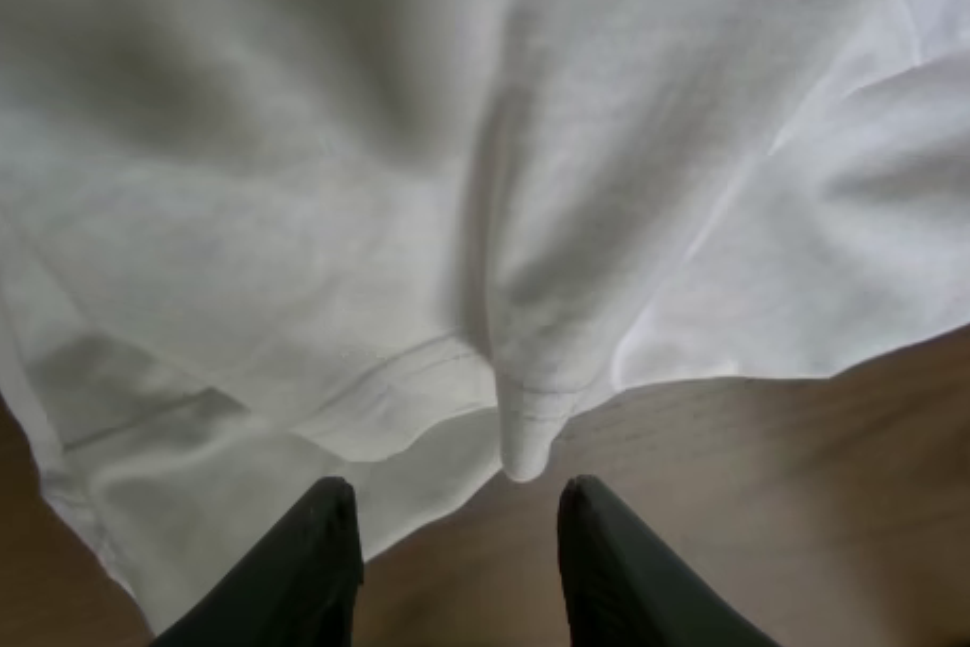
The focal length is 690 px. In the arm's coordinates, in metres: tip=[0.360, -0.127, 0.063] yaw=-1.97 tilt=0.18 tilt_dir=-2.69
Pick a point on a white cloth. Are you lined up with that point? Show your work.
White cloth: at (362, 169)
Going straight down, the gripper lands at: (411, 235)
Gap right in the image: about -0.011 m
Gap up in the image: about 0.017 m
Image right, in the arm's axes = (cos(yaw), sin(yaw)) = (cos(-1.97), sin(-1.97)) = (-0.389, -0.921)
Image up, in the arm's axes = (-sin(yaw), cos(yaw)) = (0.921, -0.389)
Move = gap right * image right + gap up * image up = -0.011 * (-0.389, -0.921) + 0.017 * (0.921, -0.389) = (0.020, 0.004) m
Target = tip + move = (0.360, -0.127) + (0.020, 0.004) = (0.380, -0.123) m
Length of the move = sqrt(0.020^2 + 0.004^2) = 0.02040 m
Lined up (within 0.02 m)? 0.02040 >= 0.02, so no
